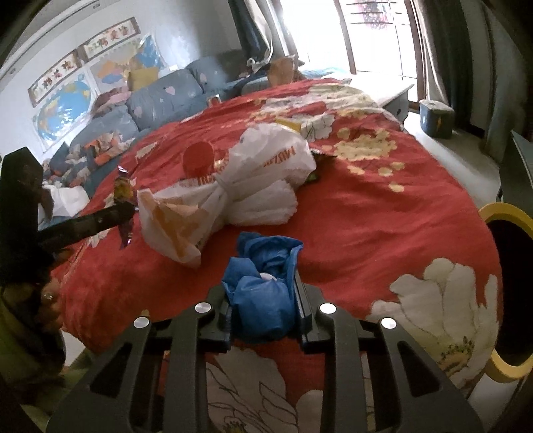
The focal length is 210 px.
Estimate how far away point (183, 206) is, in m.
0.15
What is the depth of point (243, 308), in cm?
7.9
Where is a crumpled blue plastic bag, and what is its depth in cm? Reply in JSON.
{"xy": [261, 296], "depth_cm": 8.2}
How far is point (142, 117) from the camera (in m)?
1.87
